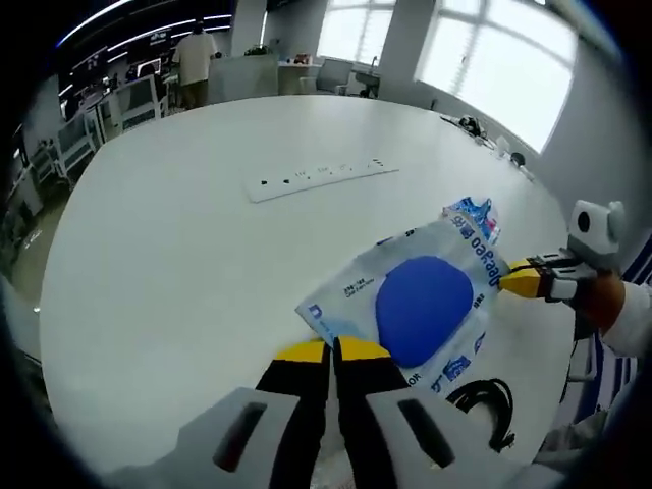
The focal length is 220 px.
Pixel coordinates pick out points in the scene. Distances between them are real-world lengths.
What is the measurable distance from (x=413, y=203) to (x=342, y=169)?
13.4 cm

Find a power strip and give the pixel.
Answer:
(320, 179)

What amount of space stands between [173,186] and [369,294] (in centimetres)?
32.9

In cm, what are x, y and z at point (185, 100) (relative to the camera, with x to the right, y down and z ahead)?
(-163.7, -158.2, 157.0)

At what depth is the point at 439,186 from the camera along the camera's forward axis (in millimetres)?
402

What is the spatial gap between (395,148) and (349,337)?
0.496 metres

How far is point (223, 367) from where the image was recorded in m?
0.141

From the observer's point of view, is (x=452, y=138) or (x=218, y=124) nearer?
(x=218, y=124)

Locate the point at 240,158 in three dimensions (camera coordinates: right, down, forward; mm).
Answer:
(-164, -150, 338)

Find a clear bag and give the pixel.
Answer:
[424, 295]

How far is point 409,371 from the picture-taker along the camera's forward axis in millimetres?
115

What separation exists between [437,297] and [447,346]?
39 mm

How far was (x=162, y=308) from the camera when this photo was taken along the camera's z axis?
156mm

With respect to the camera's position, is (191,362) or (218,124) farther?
(218,124)

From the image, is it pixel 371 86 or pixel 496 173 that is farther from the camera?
pixel 371 86

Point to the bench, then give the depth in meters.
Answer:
[182, 254], 0.199 meters

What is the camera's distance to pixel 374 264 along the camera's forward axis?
0.151 m

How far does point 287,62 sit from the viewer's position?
2397 mm

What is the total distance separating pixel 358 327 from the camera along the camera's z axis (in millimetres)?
123

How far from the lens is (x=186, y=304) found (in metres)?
0.167
